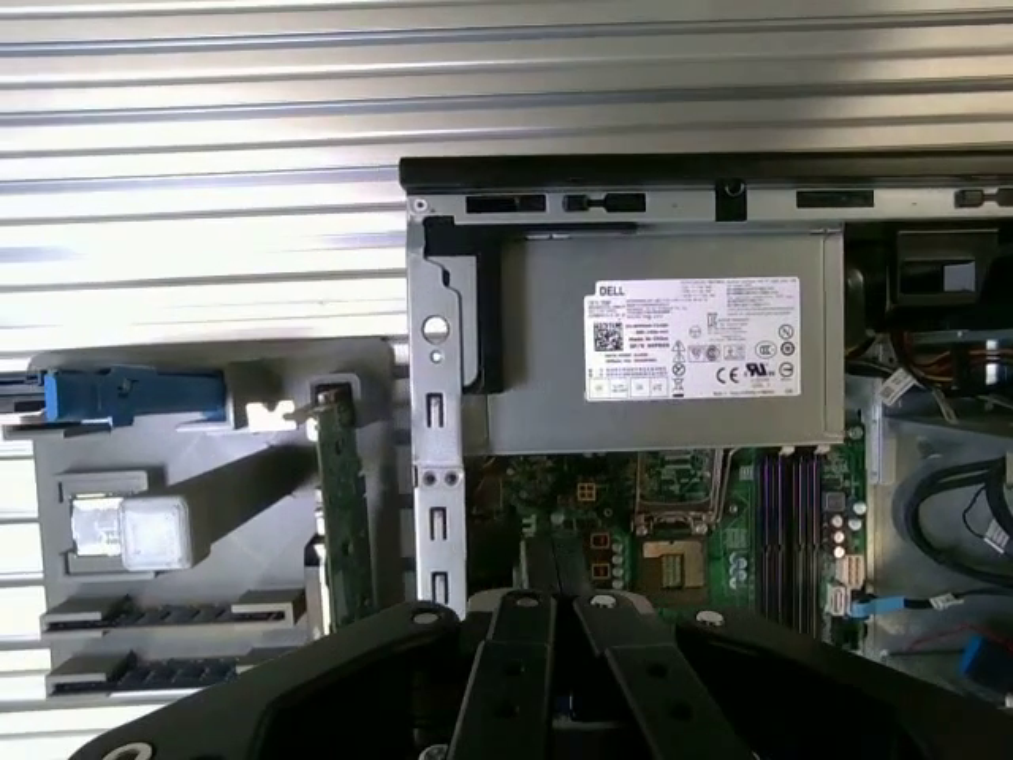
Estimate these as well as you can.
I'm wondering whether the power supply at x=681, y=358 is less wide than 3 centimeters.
no
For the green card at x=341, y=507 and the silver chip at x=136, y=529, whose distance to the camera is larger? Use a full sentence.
In terms of distance to the camera, between the green card at x=341, y=507 and the silver chip at x=136, y=529 the larger belongs to the green card.
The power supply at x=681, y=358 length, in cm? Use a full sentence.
The length of the power supply at x=681, y=358 is about 12.2 centimeters.
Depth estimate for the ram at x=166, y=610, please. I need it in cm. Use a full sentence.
The camera is separated from the ram at x=166, y=610 by 36.6 centimeters.
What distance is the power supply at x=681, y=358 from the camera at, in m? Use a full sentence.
From where the picture was taken, the power supply at x=681, y=358 is about 0.224 meters away.
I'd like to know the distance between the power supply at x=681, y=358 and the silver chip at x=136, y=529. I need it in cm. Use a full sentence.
In the real scene, the power supply at x=681, y=358 and the silver chip at x=136, y=529 are separated by 21.4 centimeters, point to point.
